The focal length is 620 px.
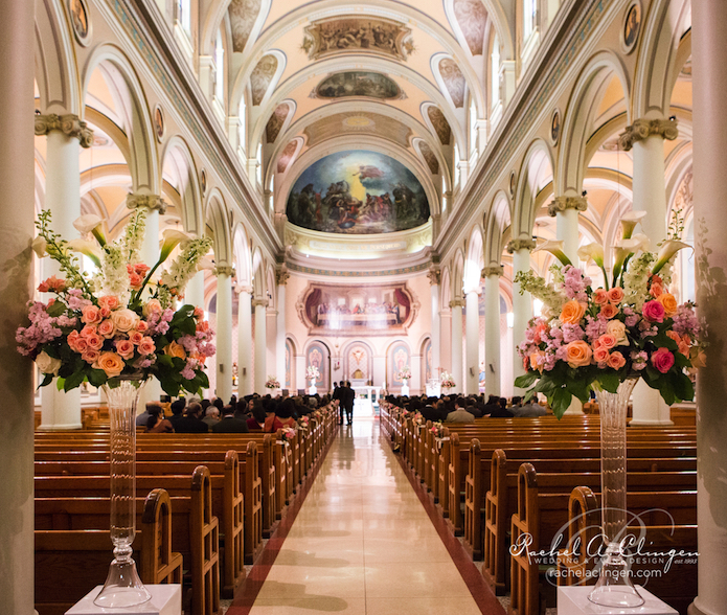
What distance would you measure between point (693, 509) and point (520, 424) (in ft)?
18.0

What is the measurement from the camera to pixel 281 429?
7.53 m

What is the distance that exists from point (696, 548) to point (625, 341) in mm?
1459

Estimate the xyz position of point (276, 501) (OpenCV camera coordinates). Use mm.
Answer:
(-1013, 2264, 7277)

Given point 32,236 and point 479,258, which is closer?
point 32,236

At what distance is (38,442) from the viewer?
629cm

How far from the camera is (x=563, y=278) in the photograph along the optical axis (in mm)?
2992

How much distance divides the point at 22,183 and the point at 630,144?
7.94m

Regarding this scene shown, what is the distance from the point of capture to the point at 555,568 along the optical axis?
4.07 meters

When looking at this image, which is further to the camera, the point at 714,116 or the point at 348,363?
the point at 348,363

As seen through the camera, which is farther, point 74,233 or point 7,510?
point 74,233

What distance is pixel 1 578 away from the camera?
2650 millimetres

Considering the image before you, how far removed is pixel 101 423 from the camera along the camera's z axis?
427 inches

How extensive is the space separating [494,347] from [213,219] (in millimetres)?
8749

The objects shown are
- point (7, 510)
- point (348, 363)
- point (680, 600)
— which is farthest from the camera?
point (348, 363)

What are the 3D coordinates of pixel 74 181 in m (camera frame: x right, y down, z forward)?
(-3.83, -1.67, 8.27)

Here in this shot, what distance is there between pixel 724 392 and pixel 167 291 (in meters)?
2.60

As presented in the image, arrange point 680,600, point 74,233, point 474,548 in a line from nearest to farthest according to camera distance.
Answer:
1. point 680,600
2. point 474,548
3. point 74,233

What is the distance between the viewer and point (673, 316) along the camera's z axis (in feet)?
9.12

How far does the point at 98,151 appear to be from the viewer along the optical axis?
1666 cm

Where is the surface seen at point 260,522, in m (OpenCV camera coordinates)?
(-1.02, 2.13, 6.18)

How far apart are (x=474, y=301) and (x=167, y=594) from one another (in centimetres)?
1977

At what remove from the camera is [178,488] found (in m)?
4.37
